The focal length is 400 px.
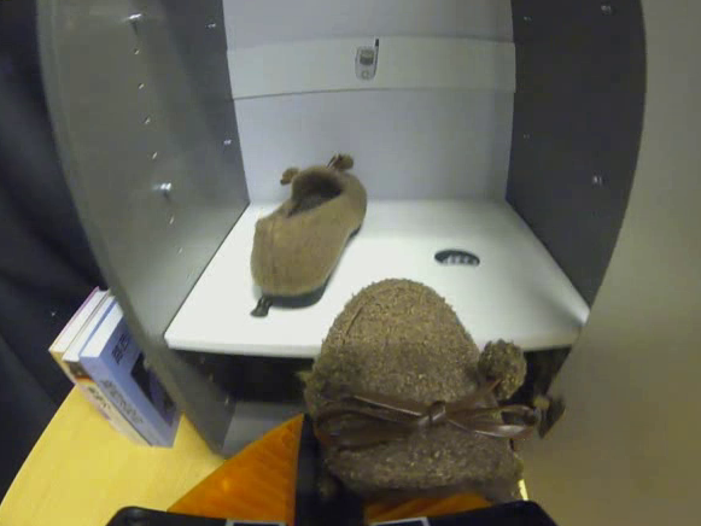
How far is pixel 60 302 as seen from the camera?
0.736 metres

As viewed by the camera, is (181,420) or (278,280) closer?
(278,280)

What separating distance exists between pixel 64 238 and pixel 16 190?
6.37 inches

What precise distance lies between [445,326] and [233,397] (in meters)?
0.330

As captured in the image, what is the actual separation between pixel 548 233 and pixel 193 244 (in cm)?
31.8

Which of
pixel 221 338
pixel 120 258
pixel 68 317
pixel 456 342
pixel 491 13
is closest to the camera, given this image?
pixel 456 342

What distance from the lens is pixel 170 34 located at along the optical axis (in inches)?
9.50

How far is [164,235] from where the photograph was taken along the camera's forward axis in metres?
0.271

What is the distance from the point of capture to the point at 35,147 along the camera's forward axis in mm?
537

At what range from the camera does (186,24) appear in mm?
261

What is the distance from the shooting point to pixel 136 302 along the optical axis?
0.755ft

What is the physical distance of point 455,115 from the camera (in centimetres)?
39.2

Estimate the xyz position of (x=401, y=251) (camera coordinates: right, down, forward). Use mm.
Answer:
(46, -12, 354)

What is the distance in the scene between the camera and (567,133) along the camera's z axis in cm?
27.3

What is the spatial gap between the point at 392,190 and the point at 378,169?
0.034 meters

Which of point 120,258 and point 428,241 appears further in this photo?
point 428,241

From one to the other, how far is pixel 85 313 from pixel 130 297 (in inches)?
9.68

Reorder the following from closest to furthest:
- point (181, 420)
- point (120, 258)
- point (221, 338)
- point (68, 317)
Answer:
point (120, 258) → point (221, 338) → point (181, 420) → point (68, 317)

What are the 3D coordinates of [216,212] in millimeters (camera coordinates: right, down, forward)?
(-128, -55, 362)

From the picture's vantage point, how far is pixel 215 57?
0.329 m

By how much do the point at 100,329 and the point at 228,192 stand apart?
0.721ft

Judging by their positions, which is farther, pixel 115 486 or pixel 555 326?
pixel 115 486

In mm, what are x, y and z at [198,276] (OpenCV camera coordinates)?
(-132, 14, 326)
